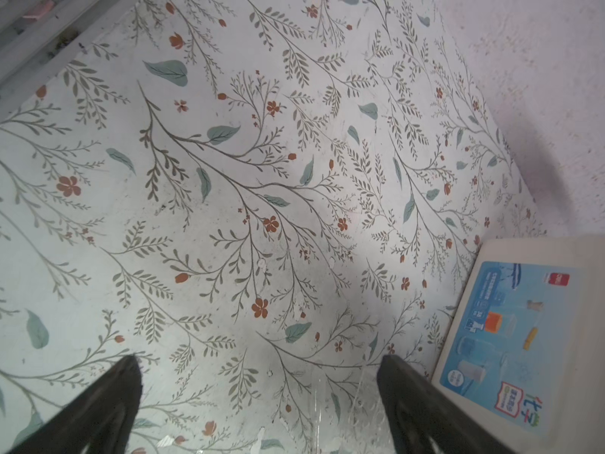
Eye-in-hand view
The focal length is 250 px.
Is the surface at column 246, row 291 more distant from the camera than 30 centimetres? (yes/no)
No.
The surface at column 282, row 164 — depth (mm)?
Roughly 253 millimetres.
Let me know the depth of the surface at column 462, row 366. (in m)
Roughly 0.365 metres.
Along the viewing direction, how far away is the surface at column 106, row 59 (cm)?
Roughly 16.8 centimetres.
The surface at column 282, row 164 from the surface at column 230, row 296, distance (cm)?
Roughly 12.9 centimetres.
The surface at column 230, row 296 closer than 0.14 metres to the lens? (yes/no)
No.
